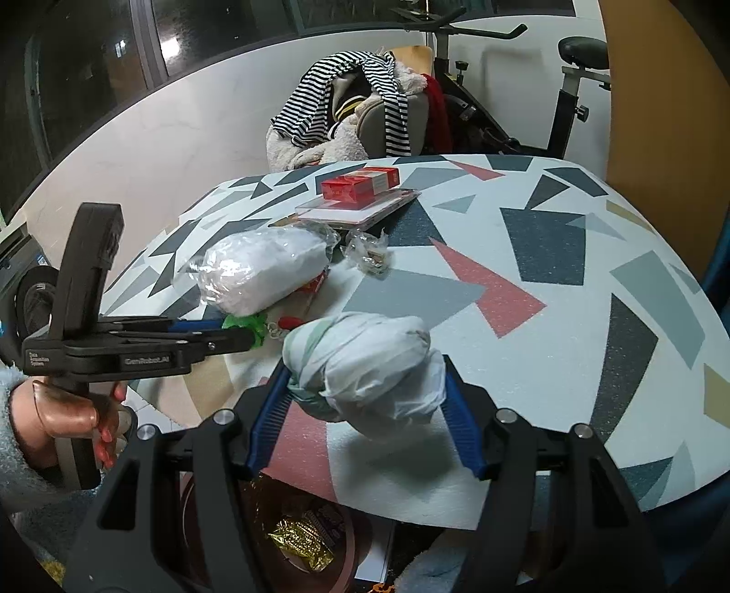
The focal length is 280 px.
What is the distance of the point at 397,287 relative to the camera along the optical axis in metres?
0.237

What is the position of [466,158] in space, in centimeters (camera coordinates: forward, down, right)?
(47.6, -26.2, 19.8)

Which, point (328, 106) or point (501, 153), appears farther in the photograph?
point (328, 106)

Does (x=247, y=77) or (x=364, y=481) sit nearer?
(x=364, y=481)

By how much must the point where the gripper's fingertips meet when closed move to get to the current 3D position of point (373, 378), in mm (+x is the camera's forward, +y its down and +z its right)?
(-39, -8, 2)

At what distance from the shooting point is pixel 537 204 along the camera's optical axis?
0.984ft

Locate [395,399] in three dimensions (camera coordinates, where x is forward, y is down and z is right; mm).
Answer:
(96, 38, 11)

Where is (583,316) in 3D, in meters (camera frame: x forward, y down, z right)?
(0.167, 0.018, 0.167)

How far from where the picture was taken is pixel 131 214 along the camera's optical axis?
89.3 centimetres

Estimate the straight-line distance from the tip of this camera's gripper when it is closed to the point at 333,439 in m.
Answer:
0.059

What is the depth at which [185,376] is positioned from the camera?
0.208m

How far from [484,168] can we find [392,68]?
59.9 cm

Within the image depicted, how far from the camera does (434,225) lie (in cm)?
30.3

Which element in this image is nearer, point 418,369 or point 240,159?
point 418,369

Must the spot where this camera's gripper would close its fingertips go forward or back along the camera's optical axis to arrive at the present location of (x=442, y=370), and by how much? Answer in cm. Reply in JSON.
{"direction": "back", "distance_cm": 2.6}

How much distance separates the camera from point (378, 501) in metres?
0.121

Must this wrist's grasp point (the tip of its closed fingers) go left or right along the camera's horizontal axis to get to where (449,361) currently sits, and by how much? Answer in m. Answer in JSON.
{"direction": "right", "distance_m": 0.033}

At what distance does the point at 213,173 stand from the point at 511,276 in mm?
1241

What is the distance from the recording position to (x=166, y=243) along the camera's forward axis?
48.7 cm

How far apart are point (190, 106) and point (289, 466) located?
4.252 ft

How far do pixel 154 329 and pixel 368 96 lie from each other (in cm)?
85.2

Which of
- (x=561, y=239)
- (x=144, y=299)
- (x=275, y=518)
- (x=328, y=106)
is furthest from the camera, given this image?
(x=328, y=106)

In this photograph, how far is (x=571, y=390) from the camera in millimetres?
131

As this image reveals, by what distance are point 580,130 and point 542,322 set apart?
3.597 feet

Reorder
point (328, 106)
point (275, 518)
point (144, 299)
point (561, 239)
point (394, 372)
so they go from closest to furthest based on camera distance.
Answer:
point (394, 372)
point (561, 239)
point (144, 299)
point (275, 518)
point (328, 106)

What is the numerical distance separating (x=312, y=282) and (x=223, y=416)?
0.187m

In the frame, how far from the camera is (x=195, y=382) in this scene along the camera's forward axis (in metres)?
0.201
